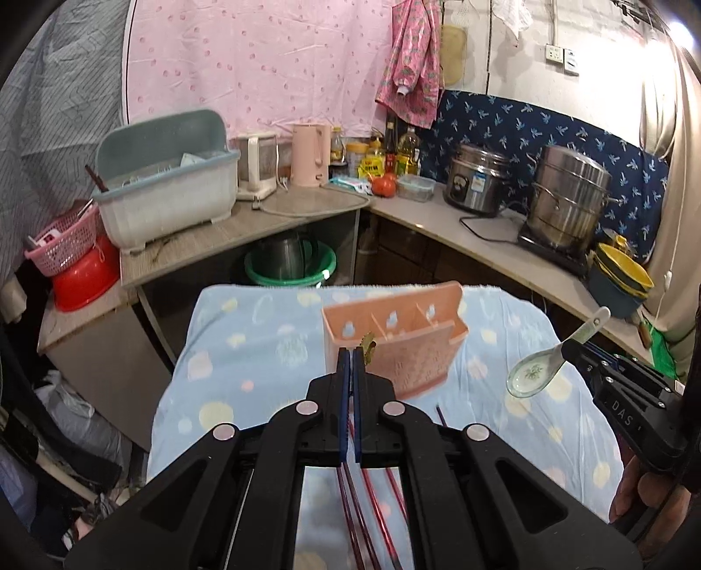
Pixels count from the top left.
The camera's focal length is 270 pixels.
<question>Which object has the greater depth, the white ceramic soup spoon at column 537, row 371 or the spot at pixel column 423, row 265?</question>
<answer>spot at pixel column 423, row 265</answer>
<question>Tell me: the spot at pixel column 257, row 89 or the spot at pixel column 415, row 360, which is nearer the camera?</question>
<answer>spot at pixel column 415, row 360</answer>
<question>In terms of distance to the camera, which is greater: the spot at pixel column 159, row 461 or the spot at pixel column 549, row 422?</question>
<answer>spot at pixel column 549, row 422</answer>
<question>Using depth, how far is the spot at pixel column 428, row 257 from the white ceramic soup spoon at column 537, row 371 in millimeters? Just the number.</question>
<answer>782</answer>
<question>Depth reading at the spot at pixel column 204, row 322 in millimeters? Just the number.</question>
<answer>436</answer>
